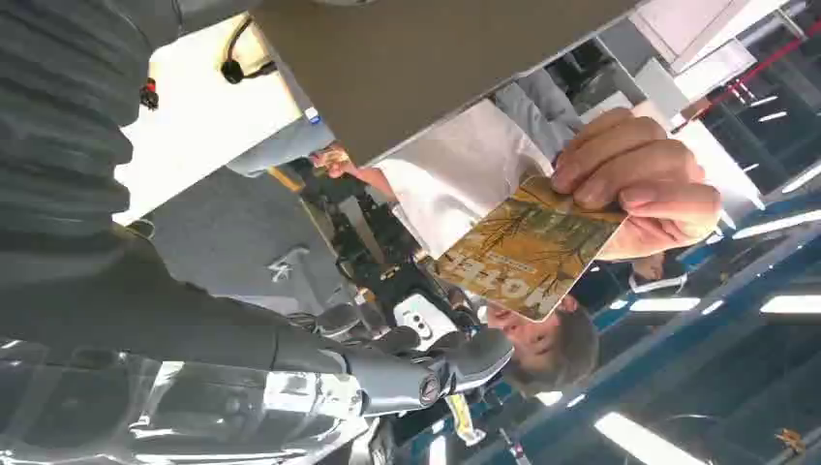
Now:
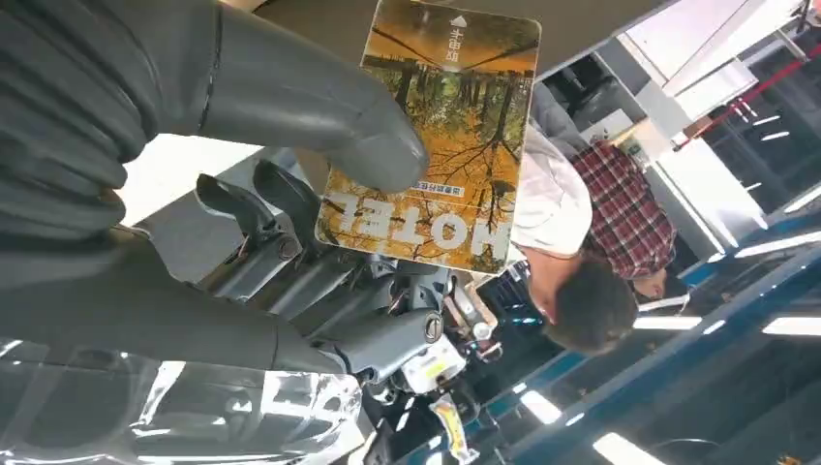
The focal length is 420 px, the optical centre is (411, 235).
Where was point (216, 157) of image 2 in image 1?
[234, 140]
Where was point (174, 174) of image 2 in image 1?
[194, 158]
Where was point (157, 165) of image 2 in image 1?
[178, 148]
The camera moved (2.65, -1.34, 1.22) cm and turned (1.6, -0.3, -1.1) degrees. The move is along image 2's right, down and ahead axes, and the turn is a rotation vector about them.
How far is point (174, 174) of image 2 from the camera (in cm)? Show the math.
In image 1: (194, 158)
Lens distortion: small
Corrected for the turn = (194, 158) rotated by (-1.6, 0.3, 1.1) degrees = (199, 166)
Parallax in x = 199 - 174 = 25 px
Pixels from centre = 199 - 411 = -212 px
Depth = (focal length × move right - pixels from centre × move ahead) / parallax = (420 × 2.65 - (-212) × 1.22) / 25 = (1113 - (-258.64)) / 25 = 1371.64 / 25 = 54.9 cm
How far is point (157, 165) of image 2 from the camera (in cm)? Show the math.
In image 1: (178, 148)
Lens distortion: small
Corrected for the turn = (178, 148) rotated by (-1.6, 0.3, 1.1) degrees = (184, 156)
Parallax in x = 184 - 157 = 27 px
Pixels from centre = 184 - 411 = -227 px
Depth = (focal length × move right - pixels from centre × move ahead) / parallax = (420 × 2.65 - (-227) × 1.22) / 27 = (1113 - (-276.94)) / 27 = 1389.94 / 27 = 51.5 cm
